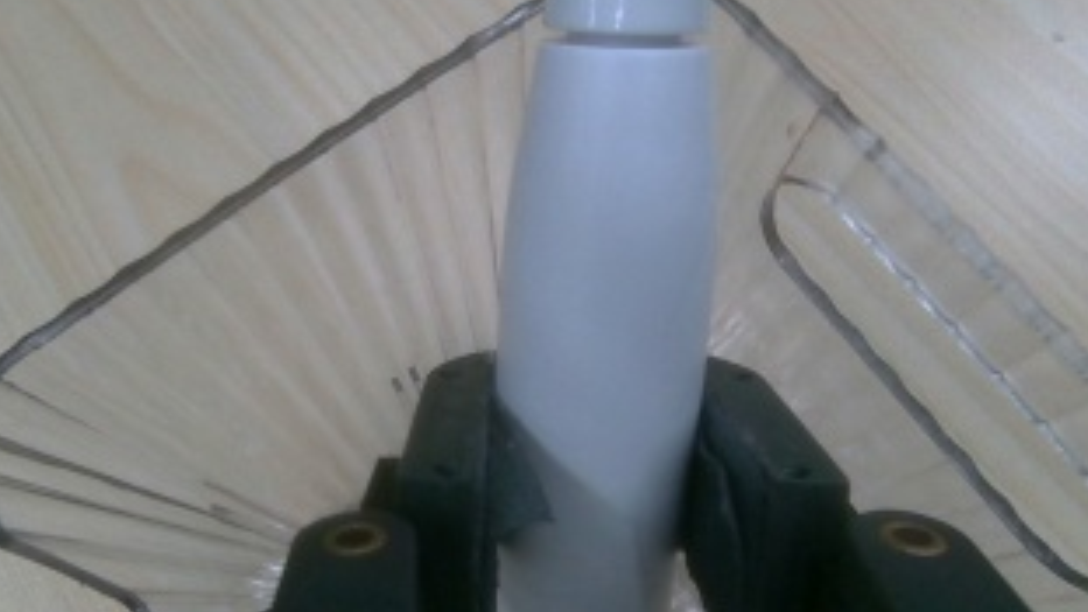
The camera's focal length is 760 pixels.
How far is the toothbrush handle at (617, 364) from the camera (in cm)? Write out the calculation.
True size ≈ 2.3 cm
Endpoints: (499, 357), (705, 370)
Size in pixels = √((705 - 499)² + (370 - 357)²) = 206 px
Distance = focal length × true size / size in pixels = 760 × 2.3 / 206 = 8.5 cm
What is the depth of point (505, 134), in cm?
20.9
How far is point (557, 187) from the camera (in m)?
0.08
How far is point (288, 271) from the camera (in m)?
0.20
